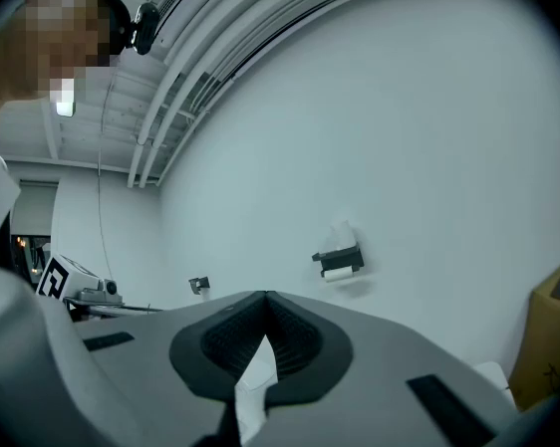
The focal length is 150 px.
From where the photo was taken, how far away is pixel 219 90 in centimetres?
97.4

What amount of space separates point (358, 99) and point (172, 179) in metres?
2.161

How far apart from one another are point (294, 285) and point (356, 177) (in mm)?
574

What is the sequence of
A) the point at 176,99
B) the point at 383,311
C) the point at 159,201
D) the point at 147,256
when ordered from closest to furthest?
the point at 383,311
the point at 176,99
the point at 147,256
the point at 159,201

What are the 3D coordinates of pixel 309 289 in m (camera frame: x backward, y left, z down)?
(-0.688, -0.142, 0.313)

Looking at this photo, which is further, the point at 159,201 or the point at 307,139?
the point at 159,201

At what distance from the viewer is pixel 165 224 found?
1819 millimetres

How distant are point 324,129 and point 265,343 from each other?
1213 millimetres

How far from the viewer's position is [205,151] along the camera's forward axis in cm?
122.5

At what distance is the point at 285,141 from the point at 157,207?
7.695 ft

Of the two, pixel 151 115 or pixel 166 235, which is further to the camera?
pixel 166 235

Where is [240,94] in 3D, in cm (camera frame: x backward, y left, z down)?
(-98.2, 31.3, -107.7)

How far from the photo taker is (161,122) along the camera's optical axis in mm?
1066

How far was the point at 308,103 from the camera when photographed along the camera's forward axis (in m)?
0.676

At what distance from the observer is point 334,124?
2.008 feet

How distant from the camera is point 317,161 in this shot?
0.666 meters

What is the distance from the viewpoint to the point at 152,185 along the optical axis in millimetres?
2007

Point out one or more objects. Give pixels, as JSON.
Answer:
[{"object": "holder", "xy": [339, 258]}]
